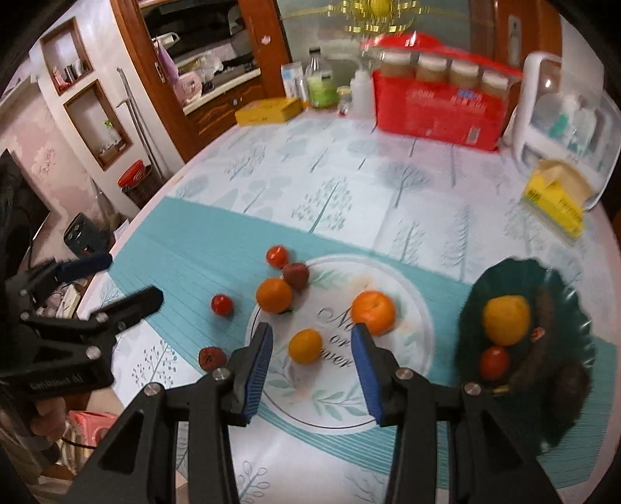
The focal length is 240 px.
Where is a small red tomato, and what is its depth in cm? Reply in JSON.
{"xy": [495, 359], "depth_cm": 16.1}
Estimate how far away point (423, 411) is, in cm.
5.7
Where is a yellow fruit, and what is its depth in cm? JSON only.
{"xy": [505, 314], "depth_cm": 16.2}
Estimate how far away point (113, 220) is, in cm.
116.0
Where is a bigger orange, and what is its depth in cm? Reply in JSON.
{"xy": [372, 307], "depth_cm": 21.3}
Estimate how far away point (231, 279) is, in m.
0.300
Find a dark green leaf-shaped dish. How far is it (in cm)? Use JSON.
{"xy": [505, 282], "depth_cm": 20.9}
